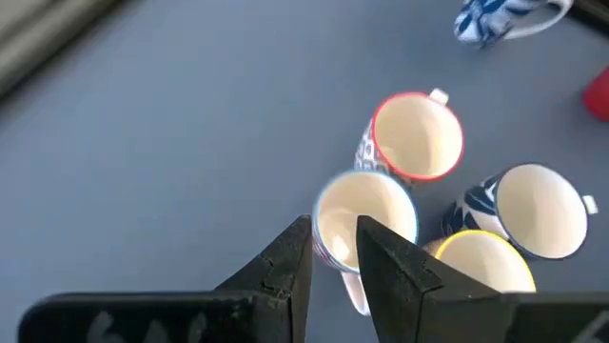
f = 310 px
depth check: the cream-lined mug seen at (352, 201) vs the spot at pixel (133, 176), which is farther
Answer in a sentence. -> For the cream-lined mug seen at (352, 201) versus the spot at pixel (133, 176), the deeper object is the spot at pixel (133, 176).
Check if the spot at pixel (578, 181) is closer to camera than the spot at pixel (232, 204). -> Nope
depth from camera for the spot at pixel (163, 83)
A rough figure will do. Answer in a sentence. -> In this image, the depth of the spot at pixel (163, 83) is roughly 0.38 m.
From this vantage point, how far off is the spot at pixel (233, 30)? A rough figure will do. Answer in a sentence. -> From the look of it, the spot at pixel (233, 30) is 0.41 m from the camera.
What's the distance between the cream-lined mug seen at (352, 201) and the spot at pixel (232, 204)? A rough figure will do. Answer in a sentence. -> A straight line from the cream-lined mug seen at (352, 201) to the spot at pixel (232, 204) would be 0.14 m long.
